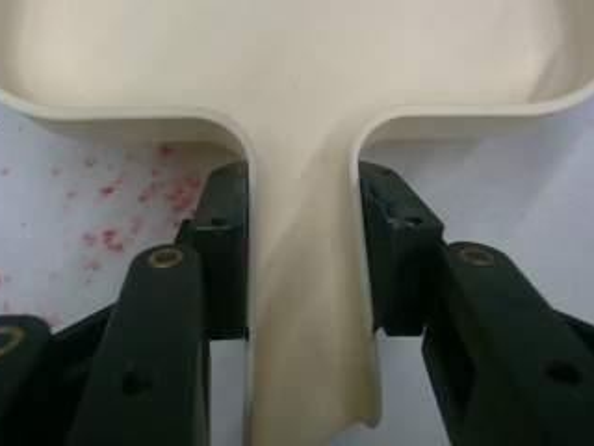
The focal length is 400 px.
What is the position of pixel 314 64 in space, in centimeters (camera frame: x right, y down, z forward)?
(0.5, -4.7, 11.8)

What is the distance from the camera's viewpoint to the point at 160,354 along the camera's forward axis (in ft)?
0.163

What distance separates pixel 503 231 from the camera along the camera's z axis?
13.7 cm

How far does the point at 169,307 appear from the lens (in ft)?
0.187

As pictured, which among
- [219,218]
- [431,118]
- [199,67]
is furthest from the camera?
[199,67]

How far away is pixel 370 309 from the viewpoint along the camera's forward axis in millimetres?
86

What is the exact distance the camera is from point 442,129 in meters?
0.103

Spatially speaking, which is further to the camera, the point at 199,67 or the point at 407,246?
the point at 199,67

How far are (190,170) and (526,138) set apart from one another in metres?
0.114

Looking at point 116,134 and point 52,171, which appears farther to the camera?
point 52,171

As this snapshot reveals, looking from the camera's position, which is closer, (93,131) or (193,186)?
(93,131)

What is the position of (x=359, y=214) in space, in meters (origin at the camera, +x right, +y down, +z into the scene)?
(0.014, -0.002, 0.092)

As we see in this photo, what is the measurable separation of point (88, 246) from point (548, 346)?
129 mm

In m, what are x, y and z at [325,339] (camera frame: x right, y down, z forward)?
(0.007, 0.028, 0.098)

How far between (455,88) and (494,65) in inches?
0.59

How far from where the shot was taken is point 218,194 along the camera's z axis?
0.083 metres

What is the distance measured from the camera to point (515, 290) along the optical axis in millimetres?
63

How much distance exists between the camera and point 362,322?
0.091 meters

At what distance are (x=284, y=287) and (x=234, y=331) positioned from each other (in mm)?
26

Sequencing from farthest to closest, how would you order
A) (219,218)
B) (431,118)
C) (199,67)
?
(199,67) > (431,118) > (219,218)

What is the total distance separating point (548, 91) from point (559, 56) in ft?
0.041

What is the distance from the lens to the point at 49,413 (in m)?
0.052

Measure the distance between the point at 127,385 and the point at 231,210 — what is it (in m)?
0.037
